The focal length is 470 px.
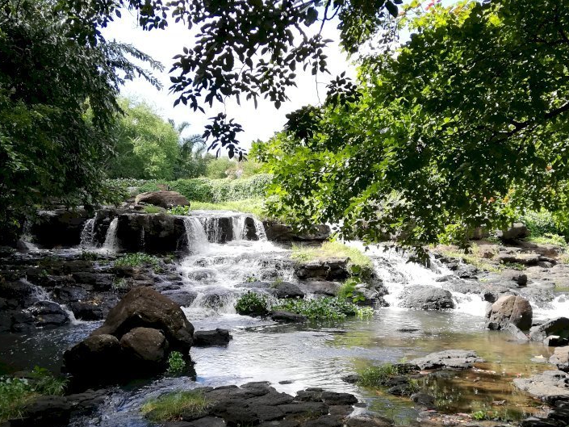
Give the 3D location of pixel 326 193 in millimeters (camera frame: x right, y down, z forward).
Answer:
(568, -263, 6458)

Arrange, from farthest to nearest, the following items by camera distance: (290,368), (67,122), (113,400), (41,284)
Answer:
(41,284)
(67,122)
(290,368)
(113,400)

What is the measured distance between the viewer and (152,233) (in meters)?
21.8

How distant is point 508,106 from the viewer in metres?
5.54

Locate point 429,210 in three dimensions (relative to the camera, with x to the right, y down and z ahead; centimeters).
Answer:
(194, -3, 636)

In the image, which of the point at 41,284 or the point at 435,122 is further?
the point at 41,284

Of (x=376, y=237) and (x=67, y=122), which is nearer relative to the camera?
(x=376, y=237)

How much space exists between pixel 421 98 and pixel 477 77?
615 mm

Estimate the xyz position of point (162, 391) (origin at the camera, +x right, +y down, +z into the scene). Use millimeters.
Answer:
(-2021, 2954, 7481)

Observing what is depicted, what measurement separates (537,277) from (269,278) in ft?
38.8

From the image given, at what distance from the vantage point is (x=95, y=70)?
1178 cm

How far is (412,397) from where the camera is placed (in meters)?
7.20

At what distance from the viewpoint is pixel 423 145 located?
5946 mm

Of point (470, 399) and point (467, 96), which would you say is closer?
point (467, 96)

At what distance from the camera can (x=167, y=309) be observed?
32.7 ft

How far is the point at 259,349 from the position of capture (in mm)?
10879

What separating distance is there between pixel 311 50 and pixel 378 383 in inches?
232

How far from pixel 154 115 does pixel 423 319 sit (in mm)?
40981

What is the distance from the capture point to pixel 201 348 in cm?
1080

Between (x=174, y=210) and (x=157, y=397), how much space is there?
18.6 m

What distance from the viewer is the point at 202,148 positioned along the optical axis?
159 feet

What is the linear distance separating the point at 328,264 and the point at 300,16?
16.6 metres

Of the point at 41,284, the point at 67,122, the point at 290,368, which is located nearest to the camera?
the point at 290,368
